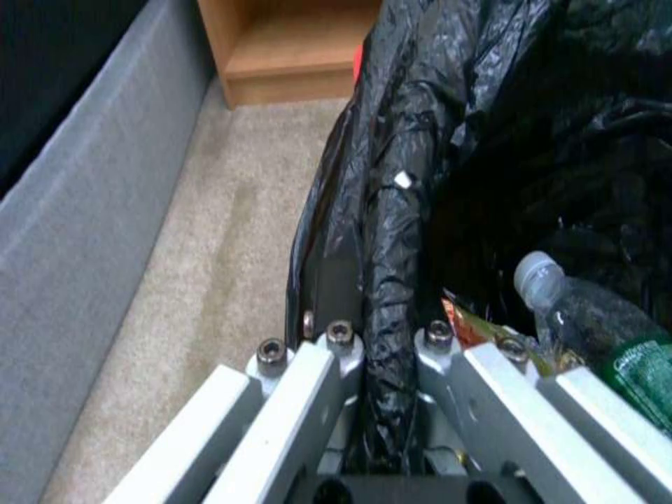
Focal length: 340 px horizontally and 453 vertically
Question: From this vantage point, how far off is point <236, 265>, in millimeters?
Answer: That's 547 mm.

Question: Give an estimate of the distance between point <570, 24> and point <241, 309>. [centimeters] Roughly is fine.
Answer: My estimate is 45 cm.

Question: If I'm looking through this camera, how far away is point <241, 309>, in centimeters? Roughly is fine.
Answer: Depth: 50 cm.

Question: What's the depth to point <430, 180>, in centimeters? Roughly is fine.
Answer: Approximately 12 cm.

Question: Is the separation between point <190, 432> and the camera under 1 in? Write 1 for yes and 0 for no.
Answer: 0

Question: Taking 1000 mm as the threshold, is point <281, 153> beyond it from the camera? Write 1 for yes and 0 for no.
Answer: 0

